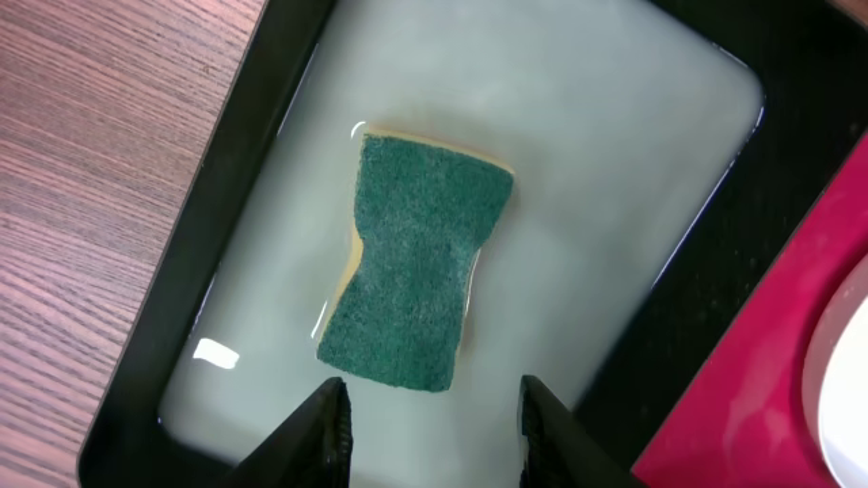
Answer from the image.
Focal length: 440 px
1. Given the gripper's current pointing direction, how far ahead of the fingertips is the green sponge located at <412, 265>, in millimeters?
69 mm
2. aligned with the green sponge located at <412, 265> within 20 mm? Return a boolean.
true
